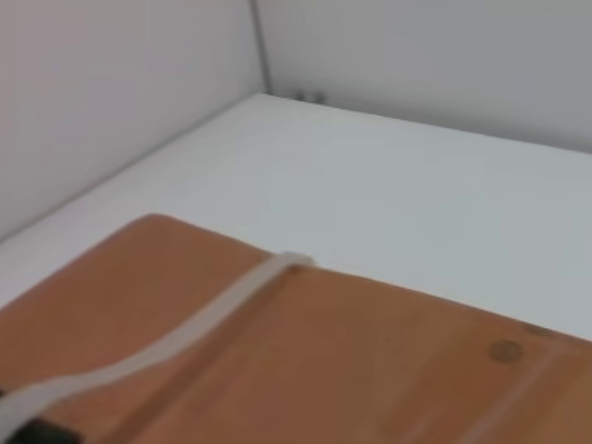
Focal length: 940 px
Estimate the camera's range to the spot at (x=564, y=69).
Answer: Depth: 72.1 cm.
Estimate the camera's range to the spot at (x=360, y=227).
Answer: Depth: 70.6 cm.
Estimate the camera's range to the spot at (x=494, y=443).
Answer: Depth: 49.6 cm.
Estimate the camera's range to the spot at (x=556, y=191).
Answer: Depth: 70.0 cm.
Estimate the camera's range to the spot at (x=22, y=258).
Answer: Depth: 75.0 cm.
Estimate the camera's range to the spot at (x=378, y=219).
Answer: Depth: 71.3 cm.
